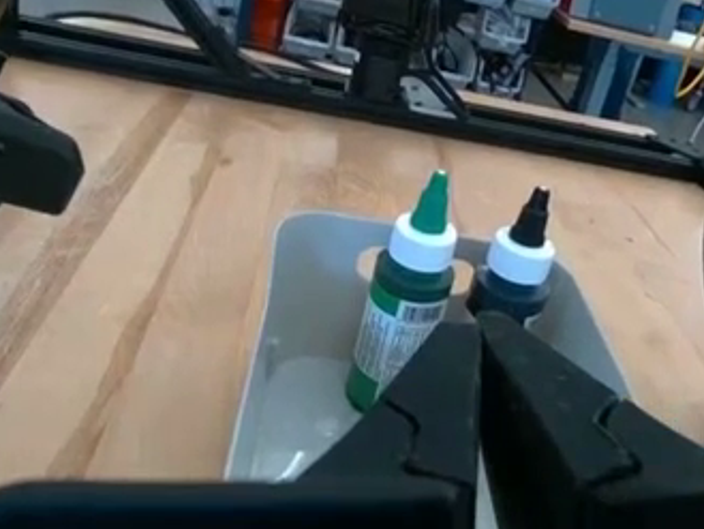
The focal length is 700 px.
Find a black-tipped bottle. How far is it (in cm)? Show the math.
Pixel: (512, 290)
Edge pixels: (490, 243), (550, 267)
Apparent size = √((550 − 490)² + (267 − 243)²) = 65 px
Physical size ≈ 2.7 cm
Depth = focal length × physical size ÷ apparent size = 700 × 2.7 ÷ 65 = 29.1 cm
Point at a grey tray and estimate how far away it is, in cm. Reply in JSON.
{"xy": [298, 416], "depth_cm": 31.4}
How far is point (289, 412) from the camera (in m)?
0.316
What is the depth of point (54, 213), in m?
0.183
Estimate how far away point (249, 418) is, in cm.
26.7
